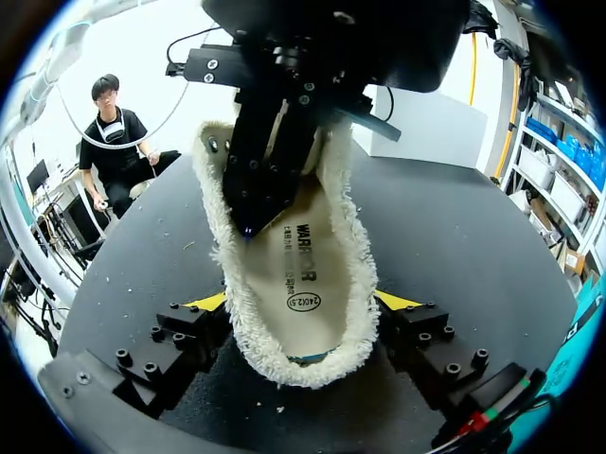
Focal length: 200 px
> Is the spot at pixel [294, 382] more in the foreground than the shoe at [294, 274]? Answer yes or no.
Yes
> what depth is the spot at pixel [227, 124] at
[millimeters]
About 110 millimeters from the camera.
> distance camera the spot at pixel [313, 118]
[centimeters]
Roughly 9 centimeters from the viewpoint.
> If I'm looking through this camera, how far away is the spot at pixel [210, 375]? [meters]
Its depth is about 0.08 meters.
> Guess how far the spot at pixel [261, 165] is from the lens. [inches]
4 inches, roughly.
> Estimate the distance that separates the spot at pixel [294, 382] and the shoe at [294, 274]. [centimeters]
Best guess: 6 centimeters.
